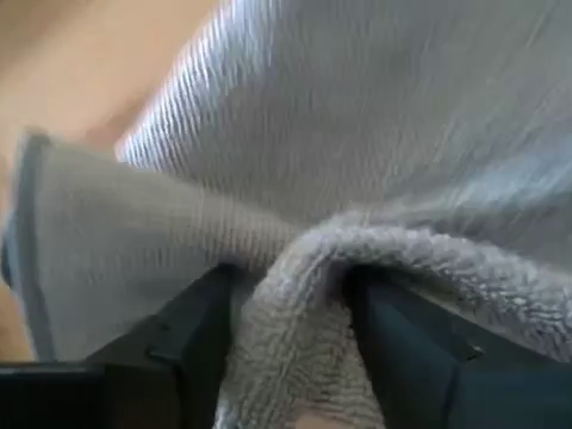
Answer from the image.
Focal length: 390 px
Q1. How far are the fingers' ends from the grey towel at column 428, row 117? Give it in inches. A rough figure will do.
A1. around 2 inches

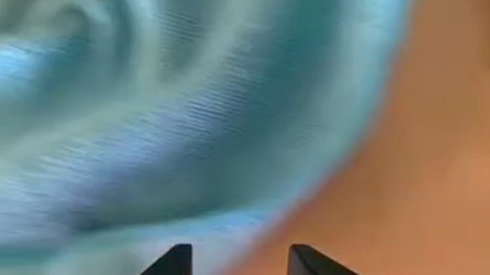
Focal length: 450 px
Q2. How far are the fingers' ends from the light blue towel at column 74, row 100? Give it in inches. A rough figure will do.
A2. around 3 inches

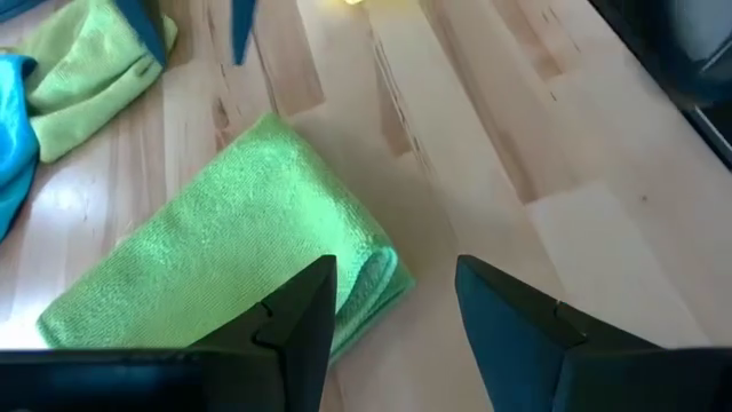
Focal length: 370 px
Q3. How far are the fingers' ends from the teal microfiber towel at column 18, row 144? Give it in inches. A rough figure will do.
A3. around 15 inches

